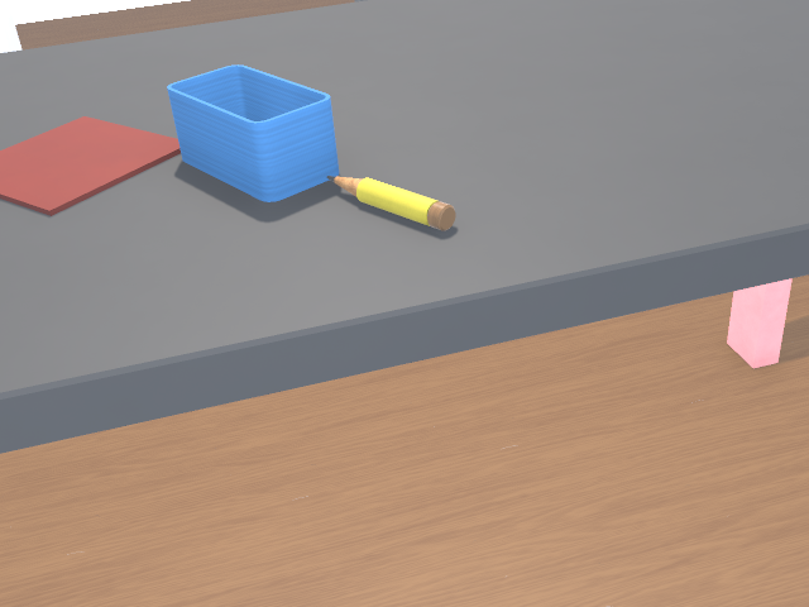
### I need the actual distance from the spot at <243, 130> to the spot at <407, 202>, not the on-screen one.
Roughly 0.100 meters

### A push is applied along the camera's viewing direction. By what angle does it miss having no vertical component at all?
Roughly 32 deg

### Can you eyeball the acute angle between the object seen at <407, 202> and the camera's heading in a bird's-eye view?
Roughly 44 deg

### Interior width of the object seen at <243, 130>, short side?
Roughly 0.049 meters

